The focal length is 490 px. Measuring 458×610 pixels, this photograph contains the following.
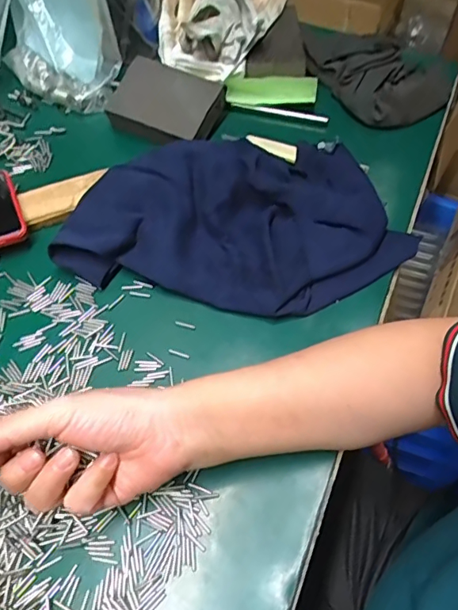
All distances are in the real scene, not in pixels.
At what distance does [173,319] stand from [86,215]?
0.115 metres

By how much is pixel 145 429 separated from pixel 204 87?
0.360m

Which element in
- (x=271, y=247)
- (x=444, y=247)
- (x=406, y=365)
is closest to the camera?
(x=406, y=365)

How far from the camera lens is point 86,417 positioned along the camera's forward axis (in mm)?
278

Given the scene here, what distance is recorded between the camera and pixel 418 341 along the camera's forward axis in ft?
1.042

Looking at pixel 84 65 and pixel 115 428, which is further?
pixel 84 65

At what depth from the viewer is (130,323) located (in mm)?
404

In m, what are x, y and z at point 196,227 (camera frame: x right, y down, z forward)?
(-0.027, -0.066, 0.440)

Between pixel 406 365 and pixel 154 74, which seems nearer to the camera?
pixel 406 365

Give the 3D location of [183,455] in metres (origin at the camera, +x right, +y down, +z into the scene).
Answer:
(-0.027, 0.091, 0.292)

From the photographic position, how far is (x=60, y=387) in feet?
1.237

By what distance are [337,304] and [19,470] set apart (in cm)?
26.3

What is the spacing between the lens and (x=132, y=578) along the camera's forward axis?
30.4 centimetres

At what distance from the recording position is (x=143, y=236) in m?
0.432

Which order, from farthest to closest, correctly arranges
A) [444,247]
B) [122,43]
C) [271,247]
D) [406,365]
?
[444,247], [122,43], [271,247], [406,365]

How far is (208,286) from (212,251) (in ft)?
0.115

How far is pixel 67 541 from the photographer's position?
31.8 cm

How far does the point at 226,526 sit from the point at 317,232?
0.812 feet

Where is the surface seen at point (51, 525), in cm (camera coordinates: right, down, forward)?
(-11.7, 14.7, 32.0)

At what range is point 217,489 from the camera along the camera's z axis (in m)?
0.336

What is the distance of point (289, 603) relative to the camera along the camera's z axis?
0.293m

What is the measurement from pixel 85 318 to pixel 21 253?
9.1 cm

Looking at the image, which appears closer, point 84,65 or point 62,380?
point 62,380
